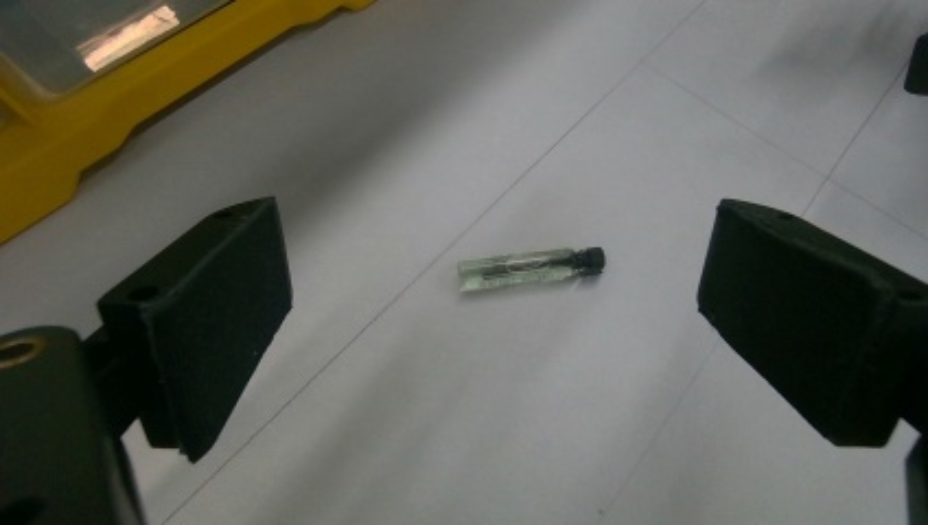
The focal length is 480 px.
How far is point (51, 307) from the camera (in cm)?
15.7
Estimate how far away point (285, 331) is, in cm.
15.7
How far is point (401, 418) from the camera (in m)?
0.147
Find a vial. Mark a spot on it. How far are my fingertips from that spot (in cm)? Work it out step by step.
Where the fingertips would meet: pixel (485, 242), depth ≈ 10.8 cm
Vial: pixel (554, 265), depth ≈ 16.6 cm
Forward = object depth − fingertip depth = 16.6 − 10.8 = 5.8 cm
Right of the fingertips ≈ 2.7 cm
Down from the fingertips ≈ 0.6 cm
Straight-line distance = √(forward² + right² + down²) = √(5.8² + 2.7² + 0.6²) = 6.4 cm
